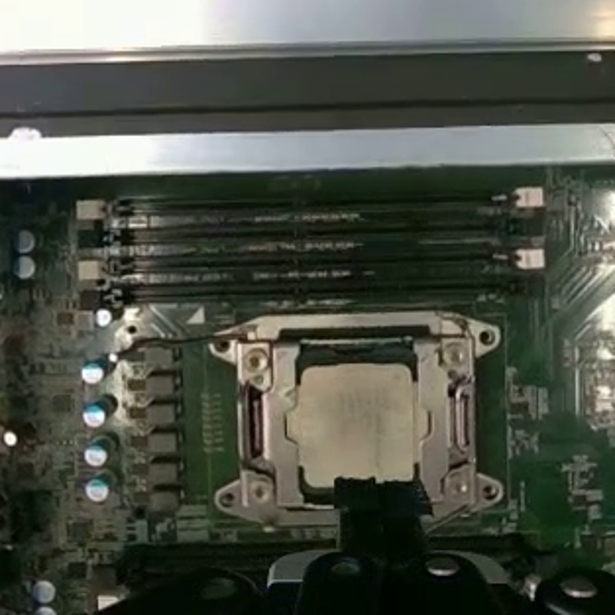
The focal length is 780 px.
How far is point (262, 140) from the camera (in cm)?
13.0
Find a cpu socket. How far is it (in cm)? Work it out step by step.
Pixel: (344, 393)
Endpoints: (238, 421), (473, 416)
Span in pixels = sqrt((473 - 238)**2 + (421 - 416)**2) = 235 px
Physical span ~ 8.4 cm
Distance from the camera = focal length * physical span / span in pixels = 780 * 8.4 / 235 = 27.9 cm
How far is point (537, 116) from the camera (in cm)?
13.0
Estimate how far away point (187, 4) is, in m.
0.305
